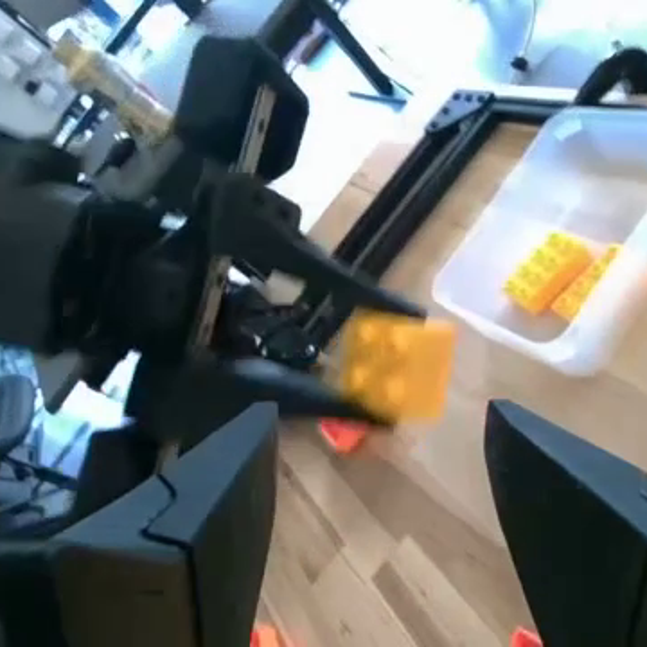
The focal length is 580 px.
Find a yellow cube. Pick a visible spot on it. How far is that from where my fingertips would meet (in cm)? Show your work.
Where the fingertips would meet: pixel (390, 424), depth: about 10.9 cm
Yellow cube: pixel (396, 365), depth: about 20.0 cm
Forward = object depth - fingertip depth = 20.0 - 10.9 = 9.1 cm
Right of the fingertips: about 1.1 cm
Down from the fingertips: about -0.5 cm
Total distance = sqrt(forward^2 + right^2 + down^2) = sqrt(9.1^2 + 1.1^2 + (-0.5)^2) = 9.2 cm
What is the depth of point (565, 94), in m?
0.545
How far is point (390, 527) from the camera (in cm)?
44.7
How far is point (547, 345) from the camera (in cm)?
36.6
